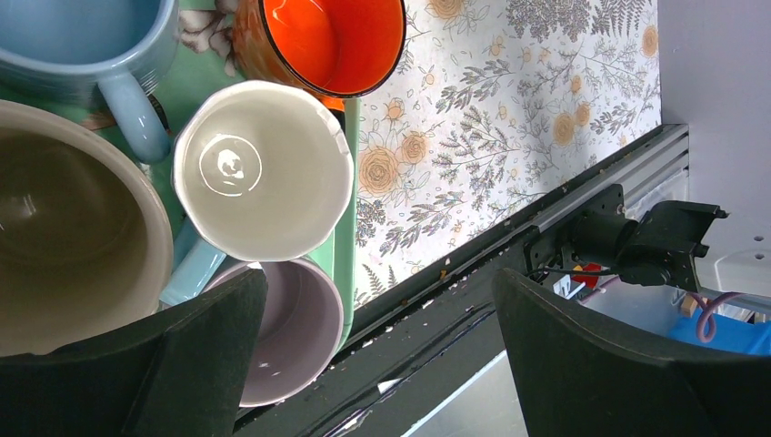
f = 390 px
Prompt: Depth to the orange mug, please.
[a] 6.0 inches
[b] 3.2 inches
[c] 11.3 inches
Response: c

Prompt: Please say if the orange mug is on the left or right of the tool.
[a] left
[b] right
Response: a

